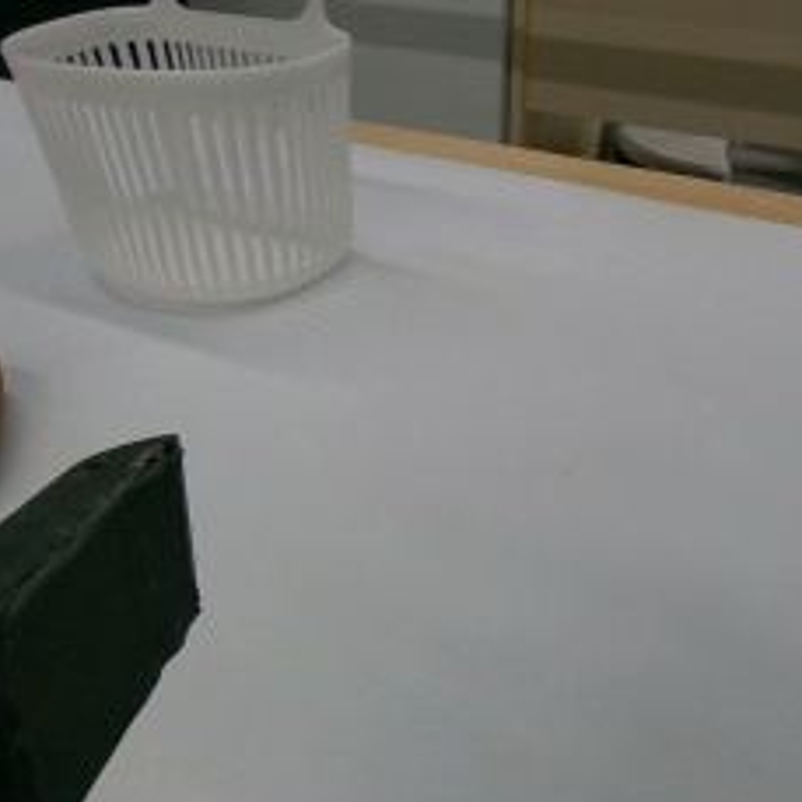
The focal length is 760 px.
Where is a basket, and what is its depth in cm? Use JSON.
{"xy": [183, 99], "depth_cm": 26.3}
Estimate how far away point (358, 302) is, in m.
0.322
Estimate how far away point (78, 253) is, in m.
0.361
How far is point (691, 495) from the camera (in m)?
0.230
